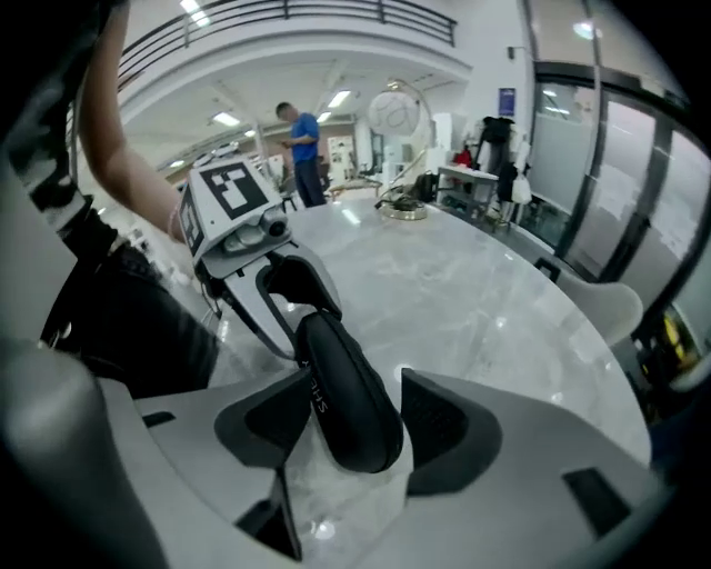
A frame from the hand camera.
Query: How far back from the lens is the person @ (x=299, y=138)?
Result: 1343 mm
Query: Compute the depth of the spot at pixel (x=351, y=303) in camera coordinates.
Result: 258 mm
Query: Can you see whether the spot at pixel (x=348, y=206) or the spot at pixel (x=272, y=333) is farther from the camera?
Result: the spot at pixel (x=348, y=206)
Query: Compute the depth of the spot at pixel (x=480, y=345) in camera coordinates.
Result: 188 mm
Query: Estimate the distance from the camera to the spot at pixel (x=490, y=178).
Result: 1360 mm
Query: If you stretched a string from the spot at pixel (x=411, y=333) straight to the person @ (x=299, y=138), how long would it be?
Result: 2082 mm
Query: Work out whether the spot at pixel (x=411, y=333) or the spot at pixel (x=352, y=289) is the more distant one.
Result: the spot at pixel (x=352, y=289)
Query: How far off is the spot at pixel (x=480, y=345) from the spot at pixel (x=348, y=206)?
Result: 613 mm
